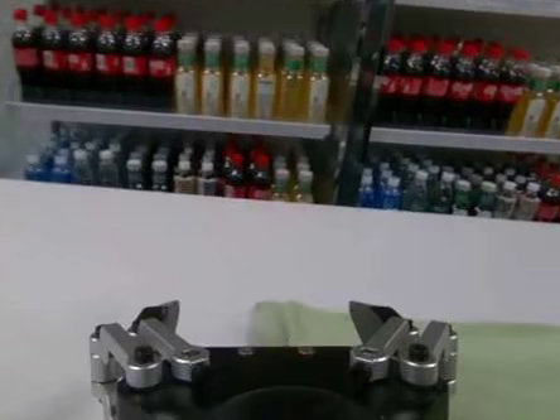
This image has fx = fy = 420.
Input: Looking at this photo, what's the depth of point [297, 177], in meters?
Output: Maybe 1.32 meters.
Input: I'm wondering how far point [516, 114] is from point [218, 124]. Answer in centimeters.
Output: Looks like 86 centimeters.
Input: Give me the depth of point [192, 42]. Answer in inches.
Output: About 43 inches from the camera.
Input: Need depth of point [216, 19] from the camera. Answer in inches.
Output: Roughly 52 inches from the viewpoint.
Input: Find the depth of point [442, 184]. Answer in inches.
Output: Roughly 51 inches.
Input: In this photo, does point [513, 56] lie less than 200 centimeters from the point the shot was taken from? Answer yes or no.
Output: yes
